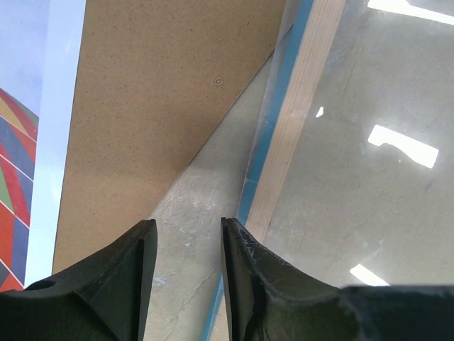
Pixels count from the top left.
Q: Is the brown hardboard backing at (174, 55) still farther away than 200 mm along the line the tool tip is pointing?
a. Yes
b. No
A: b.
